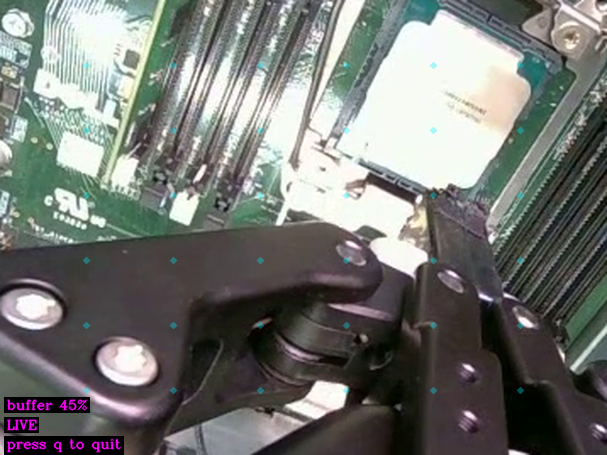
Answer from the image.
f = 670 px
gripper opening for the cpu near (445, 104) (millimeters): 43
